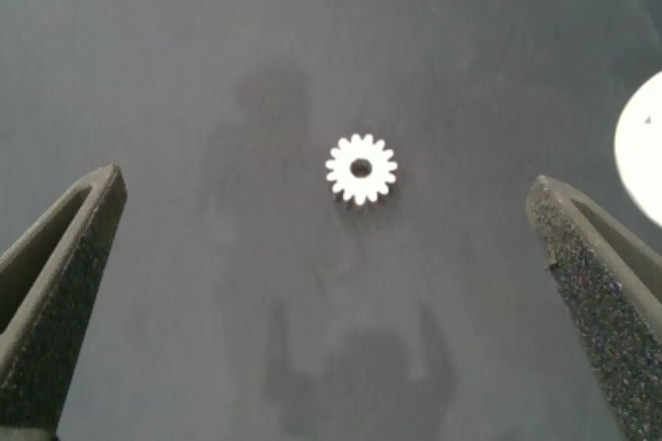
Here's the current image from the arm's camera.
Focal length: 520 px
> I'm curious how wide the smaller gear @ (359, 164) is. Use centimetres.
4.7 cm.
> depth of the smaller gear @ (359, 164)
Use centimetres.
38.8 cm.
